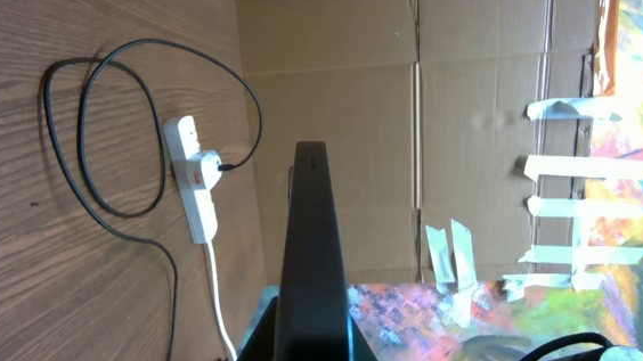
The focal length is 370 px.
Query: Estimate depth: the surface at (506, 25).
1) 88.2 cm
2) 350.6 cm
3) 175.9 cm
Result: 1
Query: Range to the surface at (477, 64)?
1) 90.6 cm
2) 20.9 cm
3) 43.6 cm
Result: 1
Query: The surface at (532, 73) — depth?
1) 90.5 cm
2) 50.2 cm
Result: 1
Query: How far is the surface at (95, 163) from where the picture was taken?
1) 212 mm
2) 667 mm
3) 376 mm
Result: 3
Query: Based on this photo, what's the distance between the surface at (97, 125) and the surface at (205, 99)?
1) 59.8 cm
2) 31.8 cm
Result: 2
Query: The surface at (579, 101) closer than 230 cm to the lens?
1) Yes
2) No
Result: 1
